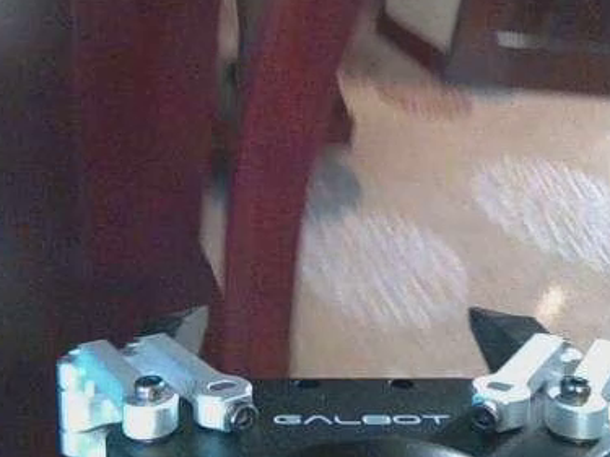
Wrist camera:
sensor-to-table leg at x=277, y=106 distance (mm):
483
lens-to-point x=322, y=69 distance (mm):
463
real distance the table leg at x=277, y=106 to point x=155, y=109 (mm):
404
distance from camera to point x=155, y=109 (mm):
839
